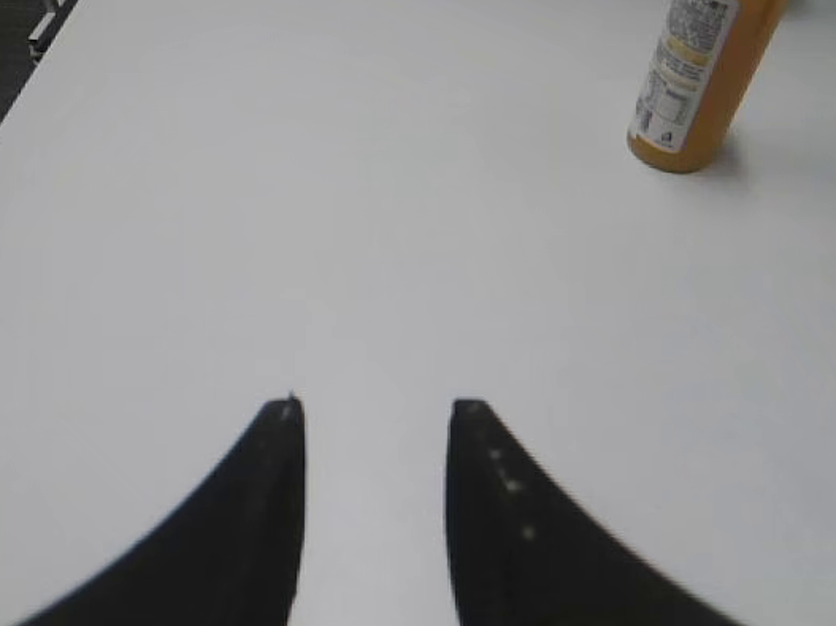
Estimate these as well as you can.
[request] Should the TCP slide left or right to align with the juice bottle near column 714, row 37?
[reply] Right.
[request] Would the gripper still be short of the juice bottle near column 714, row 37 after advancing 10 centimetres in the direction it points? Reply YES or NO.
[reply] YES.
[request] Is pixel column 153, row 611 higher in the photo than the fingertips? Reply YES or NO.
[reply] NO.
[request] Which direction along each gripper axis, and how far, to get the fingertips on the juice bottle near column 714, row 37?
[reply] Right by 17.7 centimetres, up by 3.5 centimetres, forward by 31.7 centimetres.
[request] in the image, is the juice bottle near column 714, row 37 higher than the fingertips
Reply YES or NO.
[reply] YES.
